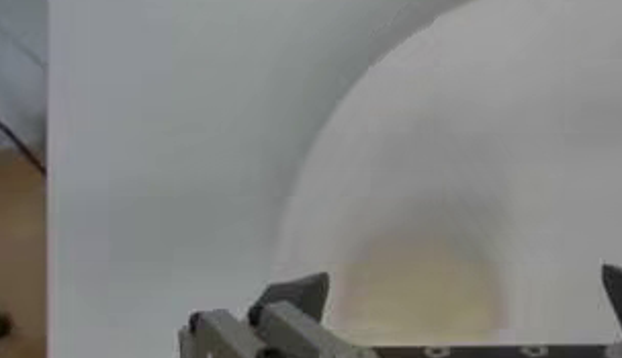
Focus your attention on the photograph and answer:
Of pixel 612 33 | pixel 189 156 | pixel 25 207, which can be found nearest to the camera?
pixel 612 33

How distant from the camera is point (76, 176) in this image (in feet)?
1.213

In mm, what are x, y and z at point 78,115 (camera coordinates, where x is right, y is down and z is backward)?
(-115, -33, -368)

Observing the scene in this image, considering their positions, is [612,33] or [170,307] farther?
[170,307]

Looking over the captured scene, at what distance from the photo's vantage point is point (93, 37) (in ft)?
1.200

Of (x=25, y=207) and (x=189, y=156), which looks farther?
(x=25, y=207)

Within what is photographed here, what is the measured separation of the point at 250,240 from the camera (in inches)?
14.28

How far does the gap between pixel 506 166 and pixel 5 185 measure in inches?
37.90

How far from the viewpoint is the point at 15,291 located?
1.139 metres

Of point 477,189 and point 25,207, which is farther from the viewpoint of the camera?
point 25,207

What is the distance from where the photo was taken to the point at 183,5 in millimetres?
360

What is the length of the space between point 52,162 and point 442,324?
0.216 metres

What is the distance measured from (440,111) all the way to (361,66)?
1.93 inches

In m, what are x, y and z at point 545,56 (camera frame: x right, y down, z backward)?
(0.121, -0.063, -0.331)

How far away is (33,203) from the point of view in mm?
1124

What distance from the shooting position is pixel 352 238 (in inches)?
13.69

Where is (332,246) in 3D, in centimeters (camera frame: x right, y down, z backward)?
(1.2, 3.4, -34.7)

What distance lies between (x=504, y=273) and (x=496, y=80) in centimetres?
10.1

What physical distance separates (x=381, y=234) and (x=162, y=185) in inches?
4.52

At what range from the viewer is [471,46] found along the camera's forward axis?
0.328m

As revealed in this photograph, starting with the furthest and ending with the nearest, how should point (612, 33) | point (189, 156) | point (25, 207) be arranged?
point (25, 207) → point (189, 156) → point (612, 33)

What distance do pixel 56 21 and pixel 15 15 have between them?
0.560 metres

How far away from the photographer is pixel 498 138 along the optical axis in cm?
34.1
